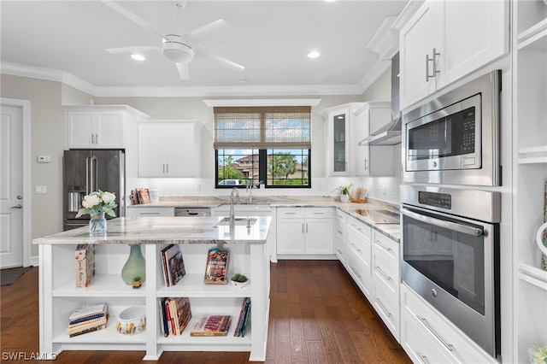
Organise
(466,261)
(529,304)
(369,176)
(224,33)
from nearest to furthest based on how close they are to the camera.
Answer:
1. (529,304)
2. (466,261)
3. (224,33)
4. (369,176)

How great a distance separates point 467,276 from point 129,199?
438 cm

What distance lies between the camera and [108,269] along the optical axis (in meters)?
2.31

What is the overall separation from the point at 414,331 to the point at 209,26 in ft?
8.41

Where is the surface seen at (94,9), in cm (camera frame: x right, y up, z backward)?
(-167, 161, -263)

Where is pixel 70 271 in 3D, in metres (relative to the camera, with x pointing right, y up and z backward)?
(-1.56, -0.69, -2.16)

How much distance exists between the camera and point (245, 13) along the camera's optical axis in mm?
2664

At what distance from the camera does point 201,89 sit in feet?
16.0

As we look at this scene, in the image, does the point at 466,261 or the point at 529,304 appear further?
the point at 466,261

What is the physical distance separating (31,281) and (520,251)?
15.4 feet

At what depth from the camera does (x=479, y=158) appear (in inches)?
45.1

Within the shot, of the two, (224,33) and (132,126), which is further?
(132,126)

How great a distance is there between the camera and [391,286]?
2139mm

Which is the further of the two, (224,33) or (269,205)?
(269,205)

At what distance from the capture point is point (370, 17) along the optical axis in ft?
9.04

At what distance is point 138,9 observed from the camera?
2.62 m

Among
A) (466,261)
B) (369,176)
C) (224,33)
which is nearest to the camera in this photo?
(466,261)

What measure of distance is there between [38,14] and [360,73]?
12.6ft

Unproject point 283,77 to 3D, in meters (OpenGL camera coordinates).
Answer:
(0.15, 1.63, -4.38)

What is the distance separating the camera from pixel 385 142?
338 cm

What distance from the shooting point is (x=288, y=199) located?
4.94 m

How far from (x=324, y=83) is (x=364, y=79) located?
63 centimetres

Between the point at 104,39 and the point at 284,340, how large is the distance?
11.9 feet
